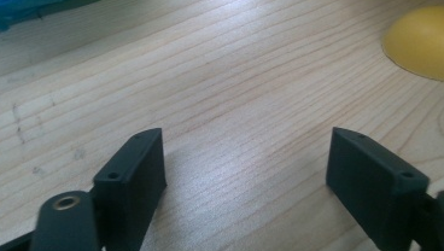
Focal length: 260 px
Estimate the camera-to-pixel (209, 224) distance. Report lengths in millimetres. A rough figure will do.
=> 98mm
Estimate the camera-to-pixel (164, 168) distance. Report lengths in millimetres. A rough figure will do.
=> 108mm
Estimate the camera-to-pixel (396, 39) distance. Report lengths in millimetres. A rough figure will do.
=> 136mm
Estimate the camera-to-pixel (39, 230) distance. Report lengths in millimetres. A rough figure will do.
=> 53mm
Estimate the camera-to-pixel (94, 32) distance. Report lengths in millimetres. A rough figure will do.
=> 141mm
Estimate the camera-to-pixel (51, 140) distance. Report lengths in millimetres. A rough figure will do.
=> 111mm
